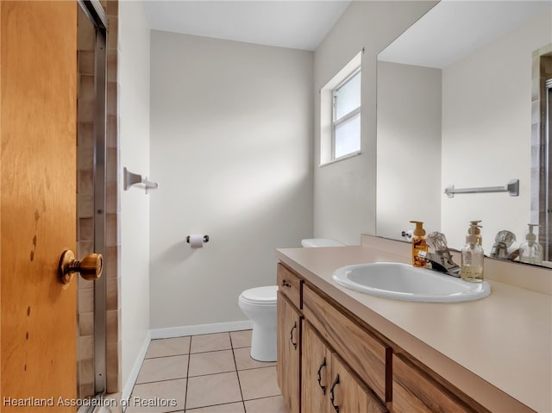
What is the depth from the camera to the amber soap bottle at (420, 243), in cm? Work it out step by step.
Edges: (418, 221), (420, 267)
Actual size across the line of sight ≈ 18.1 cm
Size in the image = √((420 - 418)² + (267 - 221)²) = 46 px
Focal length ≈ 290 px
Depth = focal length × actual size / size in the image = 290 × 18.1 / 46 = 114.1 cm
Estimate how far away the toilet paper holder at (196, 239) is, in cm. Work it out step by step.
Edges: (186, 240), (209, 240)
Actual size across the line of sight ≈ 19.2 cm
Size in the image = 209 - 186 = 23 px
Depth = focal length × actual size / size in the image = 290 × 19.2 / 23 = 242.1 cm
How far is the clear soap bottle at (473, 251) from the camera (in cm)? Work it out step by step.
Edges: (472, 222), (472, 282)
Actual size across the line of sight ≈ 18.7 cm
Size in the image = 282 - 222 = 60 px
Depth = focal length × actual size / size in the image = 290 × 18.7 / 60 = 90.4 cm
